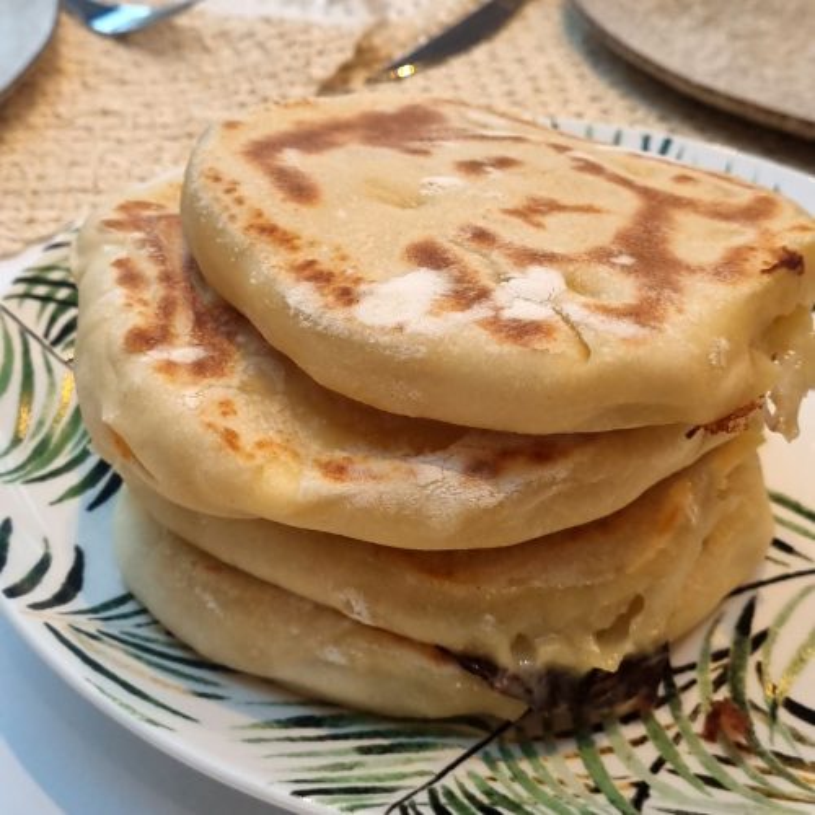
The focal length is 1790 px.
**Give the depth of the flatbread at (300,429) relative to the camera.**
approx. 34.2 cm

